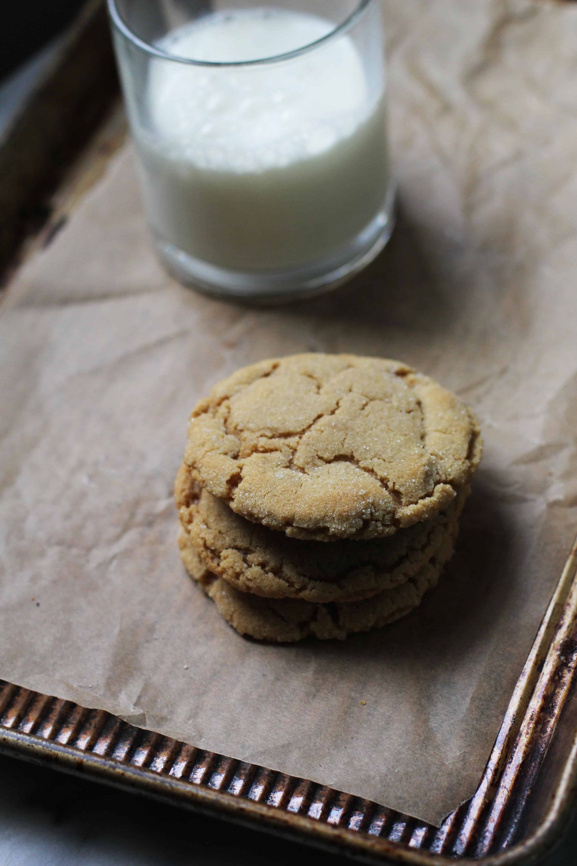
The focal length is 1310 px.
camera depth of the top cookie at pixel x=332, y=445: 35 cm.
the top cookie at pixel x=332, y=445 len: 8 cm.
